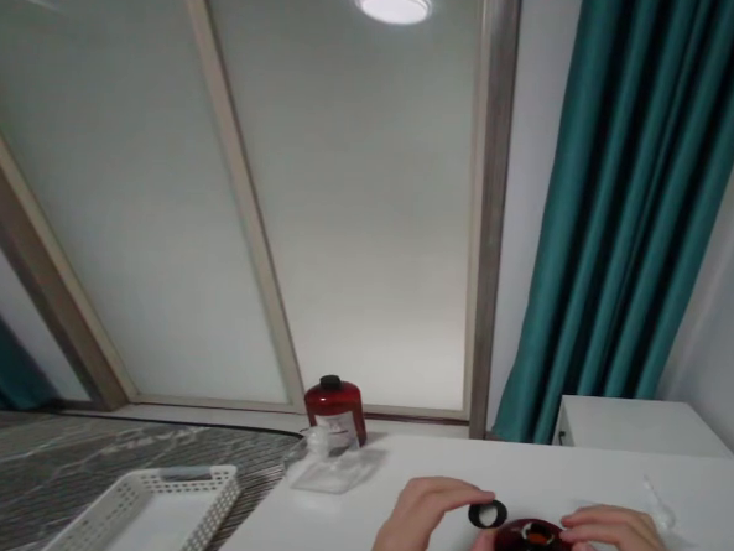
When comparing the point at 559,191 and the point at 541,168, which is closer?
the point at 559,191

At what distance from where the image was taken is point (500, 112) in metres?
1.107

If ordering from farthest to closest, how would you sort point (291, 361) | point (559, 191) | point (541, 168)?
point (291, 361) > point (541, 168) > point (559, 191)

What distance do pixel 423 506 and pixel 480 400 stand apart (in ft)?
4.320

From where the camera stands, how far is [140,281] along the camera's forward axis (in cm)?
191.3

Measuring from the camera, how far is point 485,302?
4.200 feet

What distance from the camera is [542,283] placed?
1070 mm

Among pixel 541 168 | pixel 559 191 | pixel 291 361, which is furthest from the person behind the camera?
pixel 291 361

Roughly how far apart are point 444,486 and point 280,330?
1591 mm

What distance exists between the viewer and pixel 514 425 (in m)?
1.274

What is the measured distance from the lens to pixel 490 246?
1.183 m

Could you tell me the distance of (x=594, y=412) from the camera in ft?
3.098

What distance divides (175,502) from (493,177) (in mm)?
1229

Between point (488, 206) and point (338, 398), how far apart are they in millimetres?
895

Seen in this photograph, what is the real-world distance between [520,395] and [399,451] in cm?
85.9

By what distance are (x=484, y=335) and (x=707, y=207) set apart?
2.671ft

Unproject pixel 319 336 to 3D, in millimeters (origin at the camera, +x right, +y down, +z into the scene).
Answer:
(-223, 380, 1925)

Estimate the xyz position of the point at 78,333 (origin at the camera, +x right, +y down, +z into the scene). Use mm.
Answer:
(-1238, 379, 2131)

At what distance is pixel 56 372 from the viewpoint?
2212mm

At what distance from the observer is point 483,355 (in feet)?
4.447

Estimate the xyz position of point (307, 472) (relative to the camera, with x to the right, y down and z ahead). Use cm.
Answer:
(-8.6, 34.6, 50.2)
